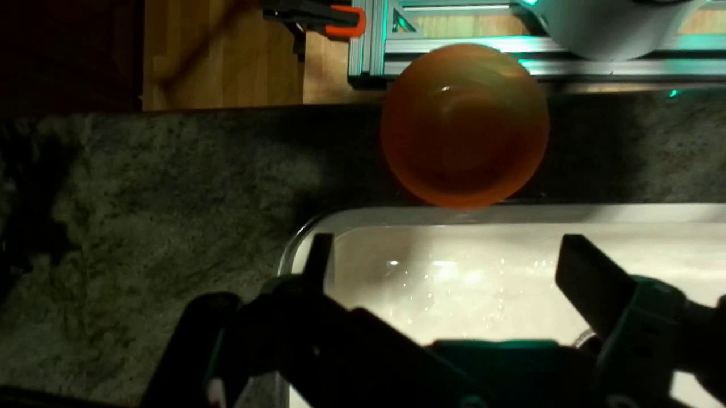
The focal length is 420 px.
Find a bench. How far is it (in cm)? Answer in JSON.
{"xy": [170, 226], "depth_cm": 39.0}
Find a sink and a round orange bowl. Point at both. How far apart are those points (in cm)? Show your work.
Sink: at (595, 213), depth ≈ 34.0 cm
Round orange bowl: at (464, 127), depth ≈ 34.2 cm
Difference across the image ≈ 12.8 cm
Depth difference = 34.2 - 34.0 = 0.2 cm
Distance = √(difference across the image² + depth difference²) = √(12.8² + 0.2²) = 12.8 cm
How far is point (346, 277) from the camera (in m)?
0.391
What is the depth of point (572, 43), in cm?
38.0
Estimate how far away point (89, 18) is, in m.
1.198
